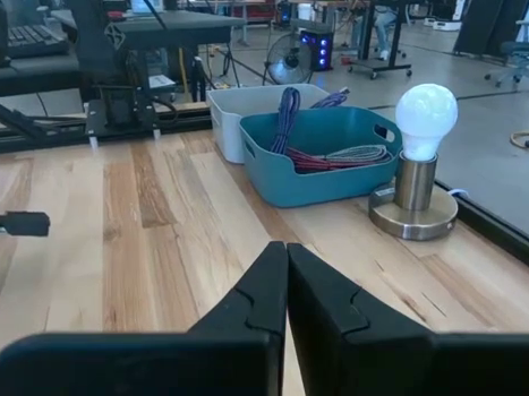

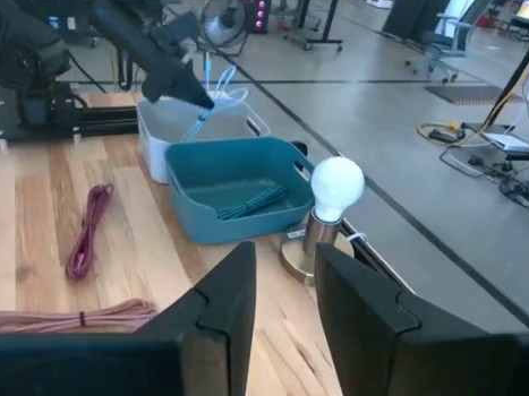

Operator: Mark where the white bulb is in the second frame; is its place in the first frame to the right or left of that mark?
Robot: Right.
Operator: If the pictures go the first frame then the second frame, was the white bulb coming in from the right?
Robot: Yes.
